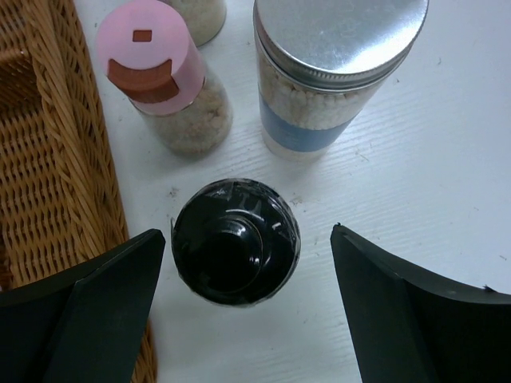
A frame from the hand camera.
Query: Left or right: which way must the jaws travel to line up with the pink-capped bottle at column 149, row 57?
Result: Left
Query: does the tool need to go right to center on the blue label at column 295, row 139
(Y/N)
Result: Y
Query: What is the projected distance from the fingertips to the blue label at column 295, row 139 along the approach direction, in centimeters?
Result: Roughly 5.6 centimeters
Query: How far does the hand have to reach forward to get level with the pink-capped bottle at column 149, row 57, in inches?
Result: Roughly 2.5 inches
